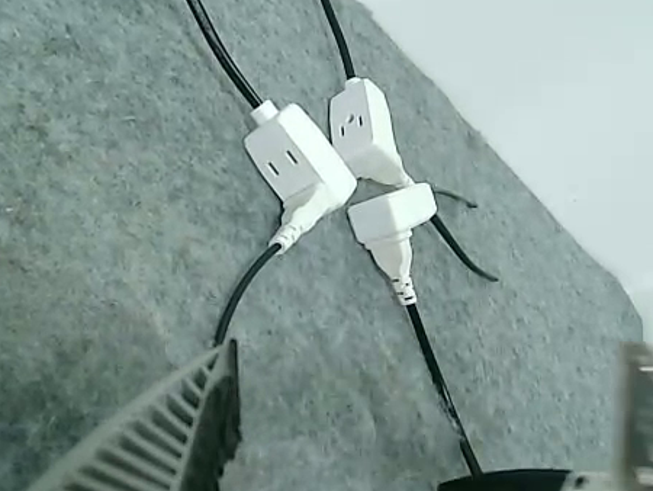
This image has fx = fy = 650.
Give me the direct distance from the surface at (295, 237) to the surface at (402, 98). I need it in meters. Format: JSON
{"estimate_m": 0.227}
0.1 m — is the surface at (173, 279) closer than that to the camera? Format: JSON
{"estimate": false}
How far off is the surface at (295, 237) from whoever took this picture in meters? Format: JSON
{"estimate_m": 0.276}
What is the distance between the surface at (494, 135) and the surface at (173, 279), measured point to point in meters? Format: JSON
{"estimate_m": 0.407}
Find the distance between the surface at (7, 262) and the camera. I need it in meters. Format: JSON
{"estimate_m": 0.187}
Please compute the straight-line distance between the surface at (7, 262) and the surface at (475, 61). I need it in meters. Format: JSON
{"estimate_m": 0.411}
